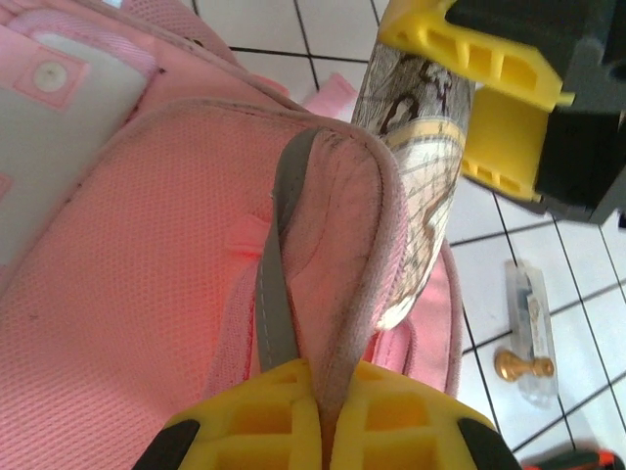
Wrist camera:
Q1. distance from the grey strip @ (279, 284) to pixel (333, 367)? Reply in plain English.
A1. ~4.0 cm

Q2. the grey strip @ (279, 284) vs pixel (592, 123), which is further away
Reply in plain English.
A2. Pixel (592, 123), I'd say.

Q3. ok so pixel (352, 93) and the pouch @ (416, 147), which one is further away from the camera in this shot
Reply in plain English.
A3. Looks like pixel (352, 93).

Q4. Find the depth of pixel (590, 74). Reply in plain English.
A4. The depth is 8.8 cm.

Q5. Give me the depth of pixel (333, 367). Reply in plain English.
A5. Somewhere near 7.3 cm.

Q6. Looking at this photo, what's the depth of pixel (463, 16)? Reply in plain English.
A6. Roughly 9.5 cm from the viewpoint.

